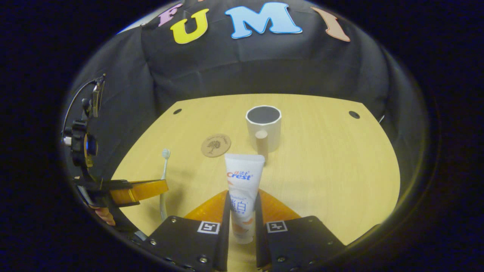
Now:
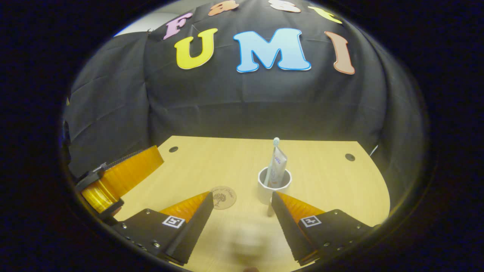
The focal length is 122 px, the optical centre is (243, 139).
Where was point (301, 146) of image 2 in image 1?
[301, 101]
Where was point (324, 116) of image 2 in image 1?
[324, 74]
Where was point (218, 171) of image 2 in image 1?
[216, 122]
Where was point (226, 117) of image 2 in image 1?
[226, 78]
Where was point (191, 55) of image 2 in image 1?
[187, 32]
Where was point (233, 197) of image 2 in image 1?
[228, 143]
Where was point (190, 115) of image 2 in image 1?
[192, 82]
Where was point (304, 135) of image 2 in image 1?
[305, 92]
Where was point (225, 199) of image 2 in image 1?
[219, 145]
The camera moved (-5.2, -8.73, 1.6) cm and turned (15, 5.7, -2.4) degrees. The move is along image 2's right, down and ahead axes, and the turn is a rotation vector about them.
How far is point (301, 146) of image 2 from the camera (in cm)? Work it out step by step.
In image 1: (301, 101)
Lens distortion: too large to triangulate
Estimated depth ≈ 50.0 cm
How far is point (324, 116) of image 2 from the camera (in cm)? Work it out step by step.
In image 1: (324, 74)
Lens distortion: too large to triangulate
Estimated depth ≈ 49.8 cm
